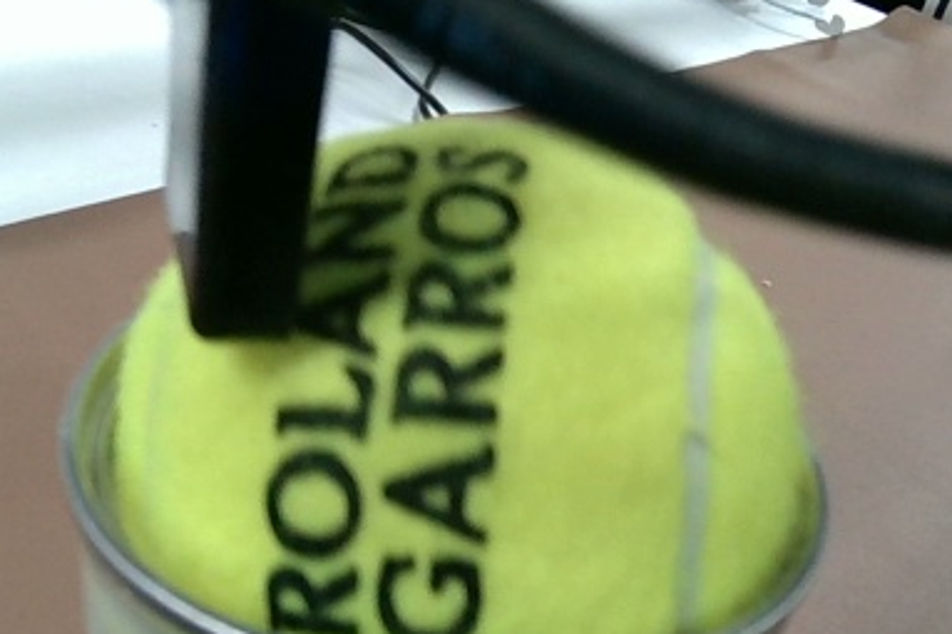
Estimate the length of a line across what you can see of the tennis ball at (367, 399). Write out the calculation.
Actual size ≈ 5.7 cm
Edges: (118, 399), (796, 399)
Apparent size = 796 − 118 = 678 px
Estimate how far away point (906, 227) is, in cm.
6.9
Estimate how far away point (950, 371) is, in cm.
50.1
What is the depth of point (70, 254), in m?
0.456
